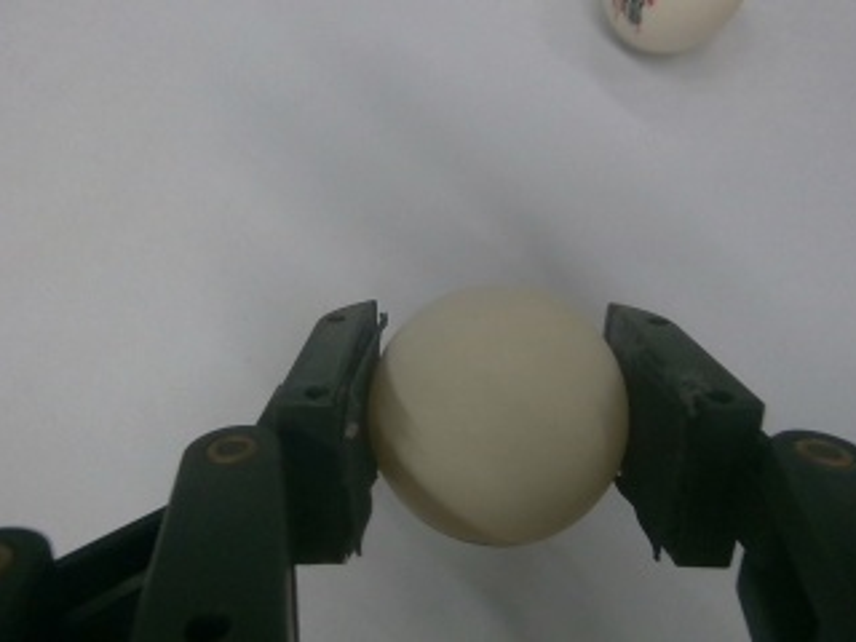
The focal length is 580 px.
required jaw opening for the ball at (498, 389) ... 3.7 centimetres
the ball at (498, 389) range from camera ... 7.5 centimetres
